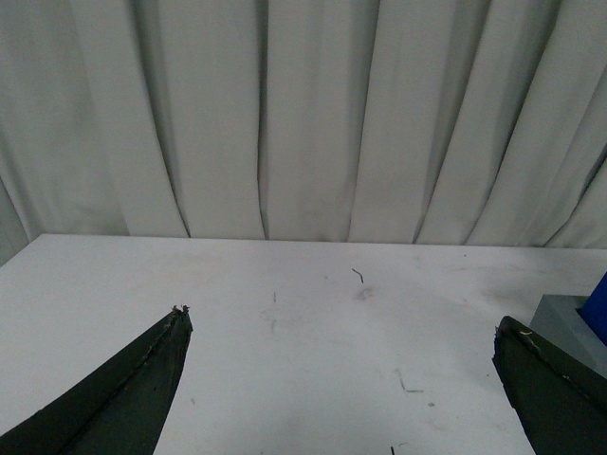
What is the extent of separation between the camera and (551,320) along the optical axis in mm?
397

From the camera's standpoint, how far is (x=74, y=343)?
1.396 ft

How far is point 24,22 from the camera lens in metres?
0.428

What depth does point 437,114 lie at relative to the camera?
481mm

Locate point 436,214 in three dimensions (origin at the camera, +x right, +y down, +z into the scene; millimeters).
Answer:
(206, -28, 583)

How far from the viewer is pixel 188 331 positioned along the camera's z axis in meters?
0.101

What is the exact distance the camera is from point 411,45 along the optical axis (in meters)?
0.427

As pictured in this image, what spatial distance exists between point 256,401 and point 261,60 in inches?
14.88

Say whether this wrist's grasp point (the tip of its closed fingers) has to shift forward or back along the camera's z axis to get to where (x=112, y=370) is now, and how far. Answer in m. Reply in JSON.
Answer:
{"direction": "back", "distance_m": 0.028}

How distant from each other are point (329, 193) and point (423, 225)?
16.4 centimetres

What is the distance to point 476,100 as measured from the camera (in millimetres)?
471

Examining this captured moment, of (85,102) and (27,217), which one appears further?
(27,217)

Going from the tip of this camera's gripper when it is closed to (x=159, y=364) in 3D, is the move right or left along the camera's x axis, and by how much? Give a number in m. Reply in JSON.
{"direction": "left", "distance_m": 0.040}

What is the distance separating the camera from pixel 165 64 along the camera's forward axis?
44.9cm

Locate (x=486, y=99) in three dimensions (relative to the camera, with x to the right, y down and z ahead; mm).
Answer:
(229, -167, 470)

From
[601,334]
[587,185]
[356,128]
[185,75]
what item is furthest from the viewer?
[587,185]

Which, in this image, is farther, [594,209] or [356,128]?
[594,209]

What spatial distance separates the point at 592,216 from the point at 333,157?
423 millimetres

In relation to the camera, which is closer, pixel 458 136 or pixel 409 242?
pixel 458 136

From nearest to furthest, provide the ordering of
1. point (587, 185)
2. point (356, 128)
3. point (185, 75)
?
point (185, 75)
point (356, 128)
point (587, 185)

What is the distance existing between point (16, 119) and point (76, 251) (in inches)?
7.82

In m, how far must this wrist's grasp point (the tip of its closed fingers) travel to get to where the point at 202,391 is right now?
0.324

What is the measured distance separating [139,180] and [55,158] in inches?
4.79

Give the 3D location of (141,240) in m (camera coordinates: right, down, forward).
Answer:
(-0.258, 0.012, 0.604)

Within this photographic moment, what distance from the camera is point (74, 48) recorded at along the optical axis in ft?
1.464

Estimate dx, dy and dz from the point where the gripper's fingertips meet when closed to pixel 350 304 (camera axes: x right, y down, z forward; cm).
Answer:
(5.3, 7.2, 39.3)

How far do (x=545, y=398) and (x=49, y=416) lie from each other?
3.77 inches
